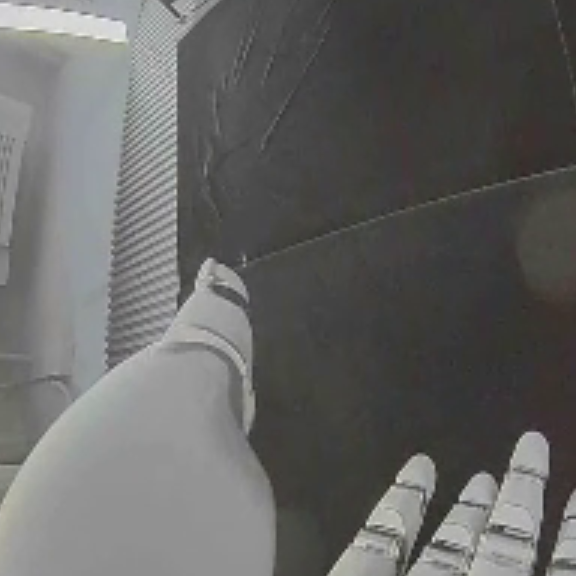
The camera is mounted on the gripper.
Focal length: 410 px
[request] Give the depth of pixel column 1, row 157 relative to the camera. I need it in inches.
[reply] Around 75.0 inches.
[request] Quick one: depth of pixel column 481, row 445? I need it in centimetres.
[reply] Pixel column 481, row 445 sits about 63.4 centimetres away.
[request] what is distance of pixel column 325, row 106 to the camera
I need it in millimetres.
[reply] Close to 937 millimetres.
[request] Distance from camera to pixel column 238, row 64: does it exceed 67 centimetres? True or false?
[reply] true
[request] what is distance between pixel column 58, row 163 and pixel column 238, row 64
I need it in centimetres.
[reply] About 142.6 centimetres.
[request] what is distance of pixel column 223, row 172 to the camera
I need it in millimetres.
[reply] About 1148 millimetres from the camera.
